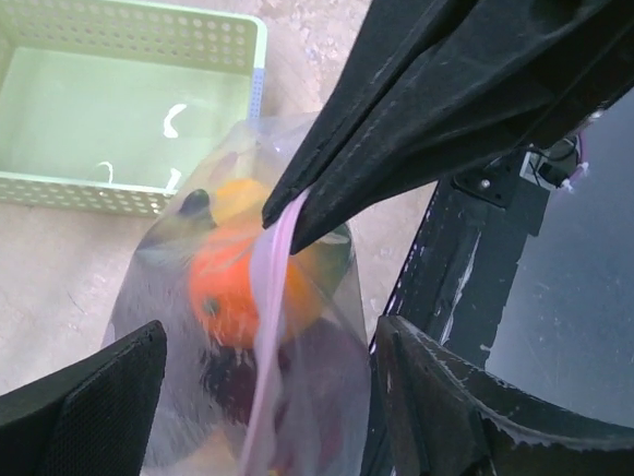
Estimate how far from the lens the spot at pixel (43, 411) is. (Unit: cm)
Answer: 7.2
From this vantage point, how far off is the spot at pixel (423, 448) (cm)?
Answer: 8.6
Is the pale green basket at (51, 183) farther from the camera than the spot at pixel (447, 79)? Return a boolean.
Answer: true
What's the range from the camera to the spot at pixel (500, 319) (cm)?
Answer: 48.8
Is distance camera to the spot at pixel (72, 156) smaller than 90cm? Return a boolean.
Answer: true
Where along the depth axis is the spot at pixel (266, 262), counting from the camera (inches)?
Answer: 4.6
